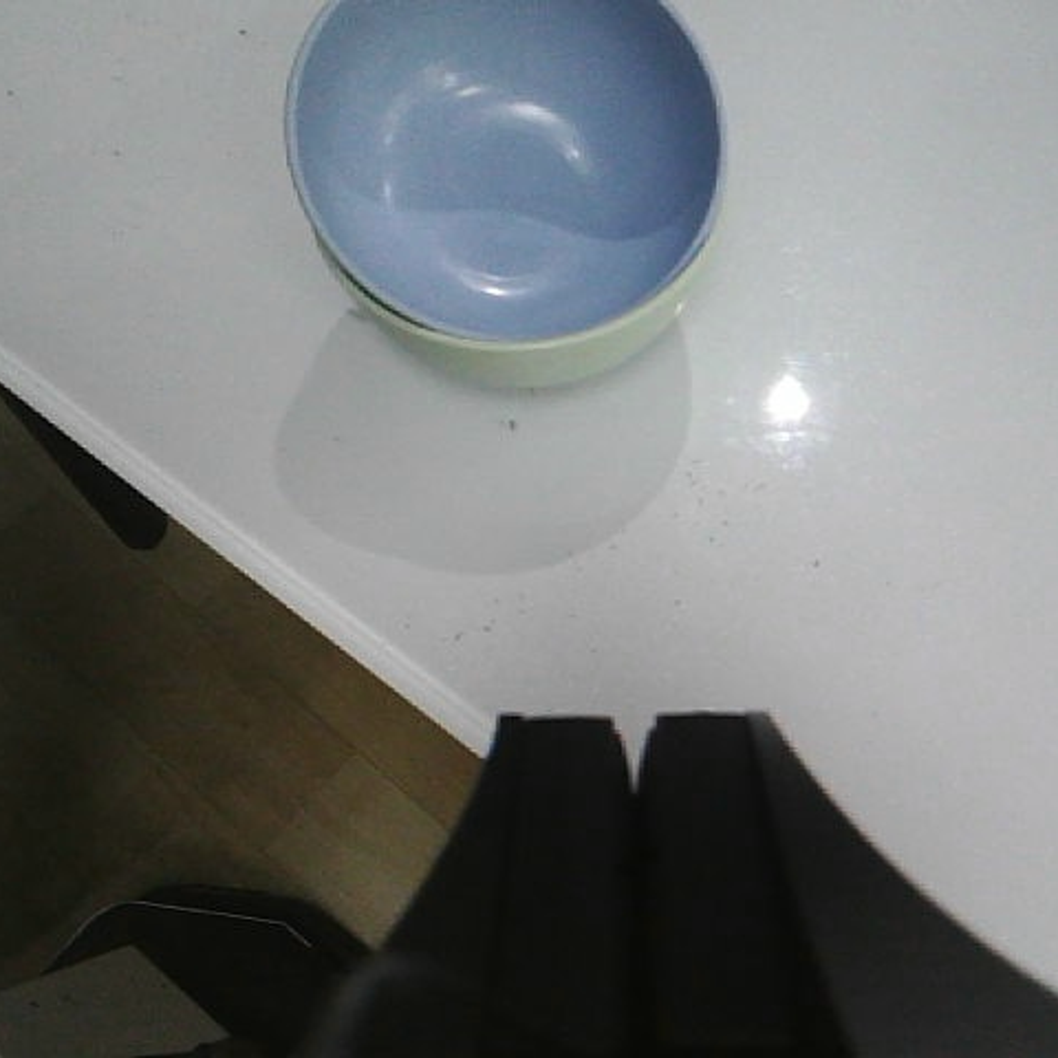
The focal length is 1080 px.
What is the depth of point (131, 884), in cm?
103.8
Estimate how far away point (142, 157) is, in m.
0.436
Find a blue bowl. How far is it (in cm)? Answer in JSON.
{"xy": [505, 159], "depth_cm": 38.9}
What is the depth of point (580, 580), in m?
0.351
